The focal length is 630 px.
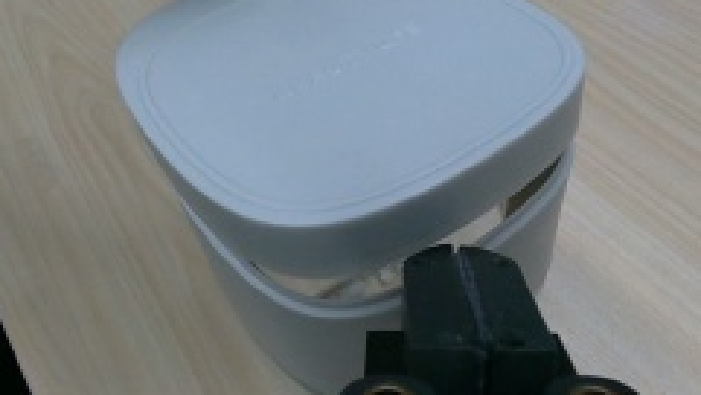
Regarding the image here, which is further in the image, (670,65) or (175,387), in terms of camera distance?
(670,65)

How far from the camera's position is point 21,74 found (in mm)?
331

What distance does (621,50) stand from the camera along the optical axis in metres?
0.30

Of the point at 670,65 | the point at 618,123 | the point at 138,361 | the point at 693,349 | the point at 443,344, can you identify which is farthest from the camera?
the point at 670,65

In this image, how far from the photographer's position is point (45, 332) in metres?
0.23

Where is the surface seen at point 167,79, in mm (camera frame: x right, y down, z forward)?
(-36, -23, 133)

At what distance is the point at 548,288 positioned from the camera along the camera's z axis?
218 mm

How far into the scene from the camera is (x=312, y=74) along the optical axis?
0.13m

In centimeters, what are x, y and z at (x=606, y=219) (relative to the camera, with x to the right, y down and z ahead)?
(9.8, 0.8, 23.5)

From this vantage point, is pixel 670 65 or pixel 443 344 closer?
pixel 443 344

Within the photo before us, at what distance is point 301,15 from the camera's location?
0.470ft

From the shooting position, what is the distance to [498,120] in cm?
11.6

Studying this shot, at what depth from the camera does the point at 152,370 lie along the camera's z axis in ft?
0.71

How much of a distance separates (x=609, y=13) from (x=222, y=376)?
0.25 m

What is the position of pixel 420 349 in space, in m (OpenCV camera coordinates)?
(0.009, 0.019, 0.076)

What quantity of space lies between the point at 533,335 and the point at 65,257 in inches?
8.66

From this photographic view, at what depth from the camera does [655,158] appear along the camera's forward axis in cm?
25.2

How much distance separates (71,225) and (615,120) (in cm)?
23.0

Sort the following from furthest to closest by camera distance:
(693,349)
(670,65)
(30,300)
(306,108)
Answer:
(670,65), (30,300), (693,349), (306,108)

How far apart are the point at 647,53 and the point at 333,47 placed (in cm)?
21.6

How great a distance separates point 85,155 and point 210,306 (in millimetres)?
105

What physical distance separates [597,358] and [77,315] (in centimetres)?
18.4

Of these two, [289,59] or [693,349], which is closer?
[289,59]
